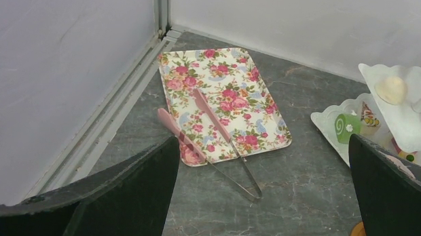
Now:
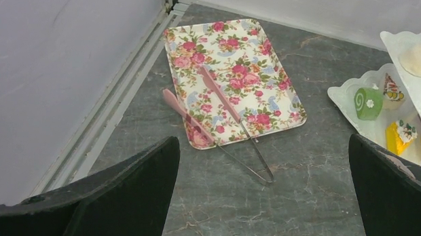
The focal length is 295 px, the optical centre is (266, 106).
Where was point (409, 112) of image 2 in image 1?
[384, 136]
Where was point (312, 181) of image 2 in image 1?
[296, 199]
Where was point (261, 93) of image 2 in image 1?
[249, 116]
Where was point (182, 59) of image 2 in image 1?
[175, 82]
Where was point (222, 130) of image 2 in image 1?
[212, 149]
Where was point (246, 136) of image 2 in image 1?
[235, 155]
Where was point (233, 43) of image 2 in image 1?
[223, 69]
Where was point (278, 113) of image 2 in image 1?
[265, 135]
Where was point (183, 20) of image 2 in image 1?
[176, 45]
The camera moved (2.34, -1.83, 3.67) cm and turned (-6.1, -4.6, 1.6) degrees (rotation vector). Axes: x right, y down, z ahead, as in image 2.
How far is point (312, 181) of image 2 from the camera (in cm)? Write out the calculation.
Same point in image 1: (296, 199)
Lens distortion: small
With the camera's turn undone = (296, 199) rotated by (6.1, 4.6, -1.6) degrees = (321, 165)
Disparity in y = 165 - 181 = -16 px
Pixels from centre = 165 - 106 = 59 px
Depth = (focal length × move down - pixels from centre × move ahead) / disparity = (295 × (-1.83) - 59 × 3.67) / (-16) = (-539.85 - 216.53) / (-16) = -756.38 / (-16) = 47.3 cm
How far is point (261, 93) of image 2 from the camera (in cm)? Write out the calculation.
Same point in image 1: (249, 116)
Lens distortion: small
With the camera's turn undone = (249, 116) rotated by (6.1, 4.6, -1.6) degrees = (273, 85)
Disparity in x = 273 - 261 = 12 px
Pixels from centre = 273 - 266 = 7 px
Depth = (focal length × move right - pixels from centre × move ahead) / disparity = (295 × 2.34 - 7 × 3.67) / 12 = (690.3 - 25.69) / 12 = 664.61 / 12 = 55.4 cm
